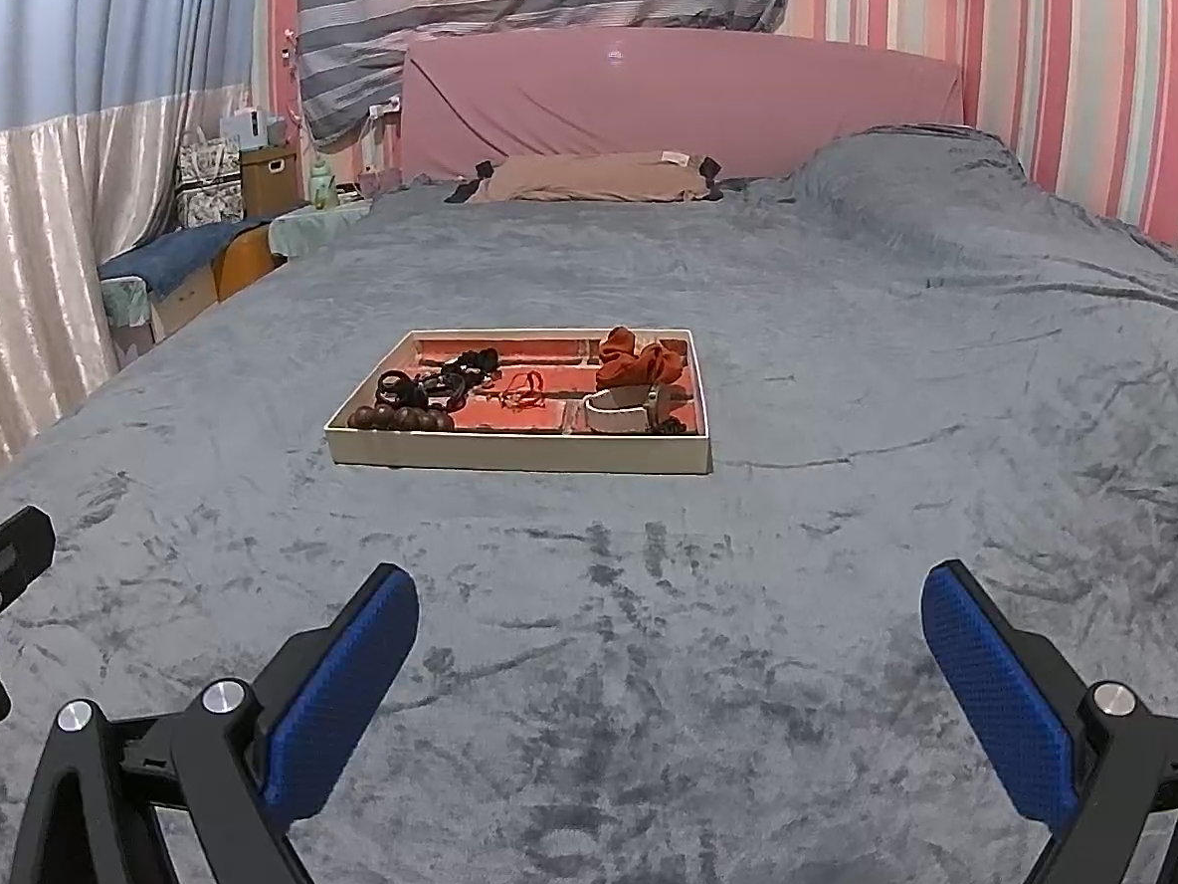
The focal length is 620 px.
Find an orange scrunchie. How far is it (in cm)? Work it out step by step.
Pixel: (627, 367)
Edges: (600, 359), (678, 354)
Size in the image = sqrt((678 - 600)**2 + (359 - 354)**2) = 78 px
Physical size ~ 7.5 cm
Distance = focal length * physical size / size in the image = 620 * 7.5 / 78 = 59.6 cm
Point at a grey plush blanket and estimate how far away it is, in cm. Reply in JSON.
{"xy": [672, 784], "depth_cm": 25.7}
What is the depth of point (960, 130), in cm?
172.0
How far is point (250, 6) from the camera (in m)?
1.68
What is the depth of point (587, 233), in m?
1.28
